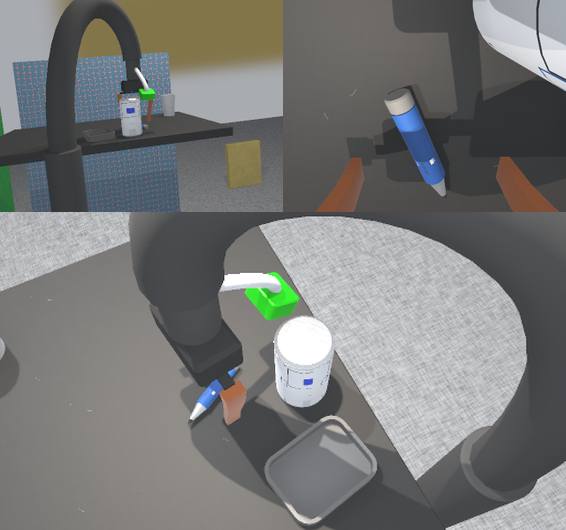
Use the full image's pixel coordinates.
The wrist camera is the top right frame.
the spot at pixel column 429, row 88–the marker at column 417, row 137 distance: 3.3 cm
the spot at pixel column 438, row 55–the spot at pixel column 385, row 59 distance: 3.1 cm
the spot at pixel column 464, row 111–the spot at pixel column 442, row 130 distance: 2.1 cm
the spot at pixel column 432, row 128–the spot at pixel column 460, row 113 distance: 2.2 cm
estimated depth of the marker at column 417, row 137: 12.4 cm
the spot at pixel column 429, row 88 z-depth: 12.6 cm
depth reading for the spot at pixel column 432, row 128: 14.1 cm
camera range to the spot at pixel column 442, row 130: 14.2 cm
